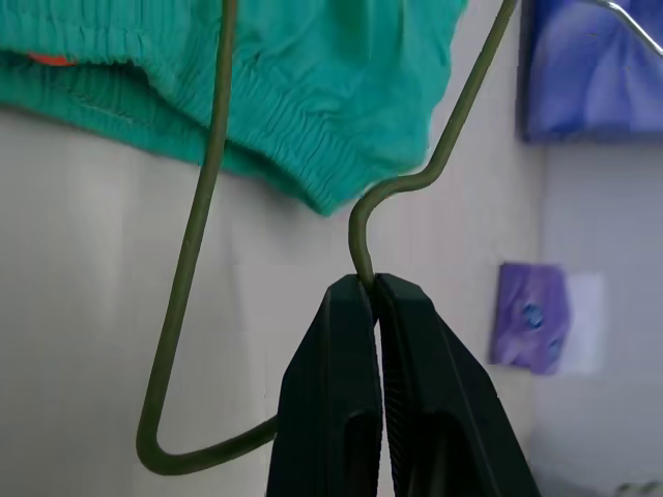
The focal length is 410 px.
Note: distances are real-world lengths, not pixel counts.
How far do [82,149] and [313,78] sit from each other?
8.2 cm

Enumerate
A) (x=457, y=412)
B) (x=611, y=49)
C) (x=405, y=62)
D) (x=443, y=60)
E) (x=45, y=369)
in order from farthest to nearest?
(x=611, y=49), (x=443, y=60), (x=405, y=62), (x=45, y=369), (x=457, y=412)

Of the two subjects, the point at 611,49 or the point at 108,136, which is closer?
the point at 108,136

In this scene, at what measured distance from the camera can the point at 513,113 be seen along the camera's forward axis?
1.471 ft

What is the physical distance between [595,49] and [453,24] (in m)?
0.250

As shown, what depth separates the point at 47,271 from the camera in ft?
0.311

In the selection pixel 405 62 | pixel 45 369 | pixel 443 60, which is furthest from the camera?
pixel 443 60

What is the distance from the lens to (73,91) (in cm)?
9.6

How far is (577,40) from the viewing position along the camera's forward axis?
0.414 metres

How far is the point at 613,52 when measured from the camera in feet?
1.341

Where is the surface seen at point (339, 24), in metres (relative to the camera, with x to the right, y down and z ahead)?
(0.005, -0.087, 0.157)

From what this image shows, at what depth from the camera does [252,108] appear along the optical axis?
5.22 inches

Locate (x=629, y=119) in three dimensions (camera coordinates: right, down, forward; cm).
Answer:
(32.5, -14.0, 43.8)

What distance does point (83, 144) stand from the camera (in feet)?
0.328

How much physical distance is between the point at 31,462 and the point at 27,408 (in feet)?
0.042

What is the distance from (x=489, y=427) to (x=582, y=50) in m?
0.482

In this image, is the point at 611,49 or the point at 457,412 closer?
the point at 457,412

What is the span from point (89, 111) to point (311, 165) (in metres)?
0.077

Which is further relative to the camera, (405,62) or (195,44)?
(405,62)

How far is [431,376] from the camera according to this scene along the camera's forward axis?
6.5 cm

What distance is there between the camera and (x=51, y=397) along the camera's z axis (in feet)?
0.317

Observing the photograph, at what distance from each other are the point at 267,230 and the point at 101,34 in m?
0.078

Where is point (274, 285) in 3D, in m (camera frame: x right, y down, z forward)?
(-0.020, 0.013, 0.155)
